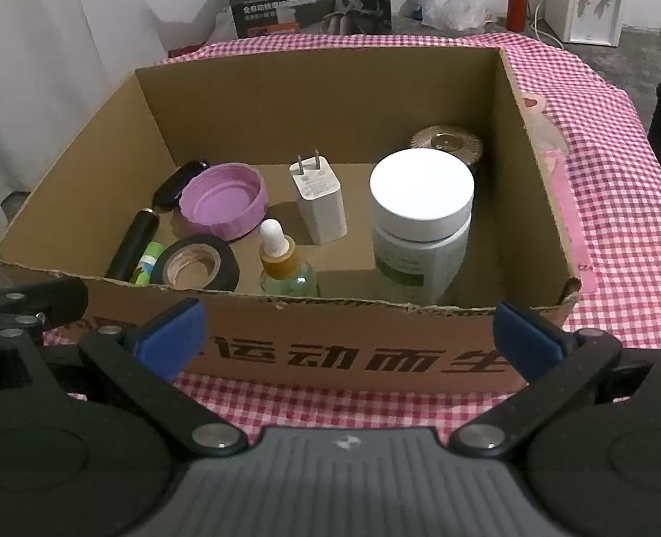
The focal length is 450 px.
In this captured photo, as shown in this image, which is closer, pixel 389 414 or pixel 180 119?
pixel 389 414

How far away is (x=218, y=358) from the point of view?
248 millimetres

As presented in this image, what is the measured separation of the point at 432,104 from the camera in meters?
0.332

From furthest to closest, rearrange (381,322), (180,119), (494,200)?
(180,119), (494,200), (381,322)

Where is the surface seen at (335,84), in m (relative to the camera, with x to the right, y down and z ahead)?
(0.003, -0.144, 0.331)

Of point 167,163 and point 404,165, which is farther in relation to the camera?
point 167,163

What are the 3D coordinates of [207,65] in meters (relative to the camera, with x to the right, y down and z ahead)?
(-0.103, -0.163, 0.330)

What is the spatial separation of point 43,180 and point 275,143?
0.205 meters

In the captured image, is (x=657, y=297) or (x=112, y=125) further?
(x=112, y=125)

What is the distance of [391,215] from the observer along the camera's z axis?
20.5 centimetres

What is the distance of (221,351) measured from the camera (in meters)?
0.238

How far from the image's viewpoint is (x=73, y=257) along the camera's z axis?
28.8cm

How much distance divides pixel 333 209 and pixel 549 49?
1.303ft

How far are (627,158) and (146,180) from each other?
44.7 cm

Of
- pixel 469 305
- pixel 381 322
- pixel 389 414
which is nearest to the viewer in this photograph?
pixel 381 322

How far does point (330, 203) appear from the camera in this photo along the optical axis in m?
0.310

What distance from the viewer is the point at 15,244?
0.231 metres

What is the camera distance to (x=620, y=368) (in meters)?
0.077

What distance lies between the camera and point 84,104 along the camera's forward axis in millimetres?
1205

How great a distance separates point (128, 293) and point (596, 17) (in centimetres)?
181.2

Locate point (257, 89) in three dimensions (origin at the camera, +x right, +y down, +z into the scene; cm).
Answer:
(-6.1, -14.5, 34.3)

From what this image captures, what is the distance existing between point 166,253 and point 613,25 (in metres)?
1.790

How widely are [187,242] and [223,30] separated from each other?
4.433ft
